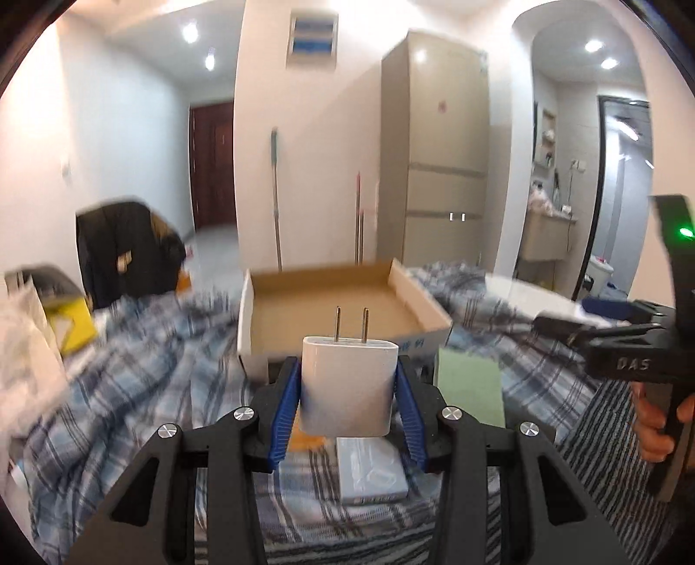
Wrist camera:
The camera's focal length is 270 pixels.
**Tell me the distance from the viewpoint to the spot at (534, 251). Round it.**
169 centimetres, roughly.

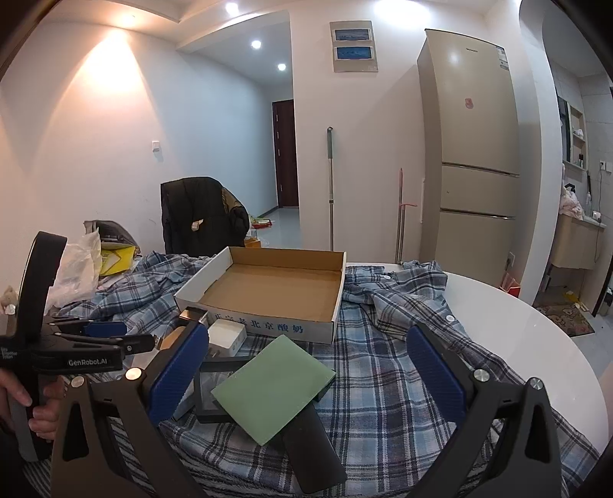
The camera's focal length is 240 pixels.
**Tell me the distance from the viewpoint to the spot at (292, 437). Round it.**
15 centimetres, roughly.

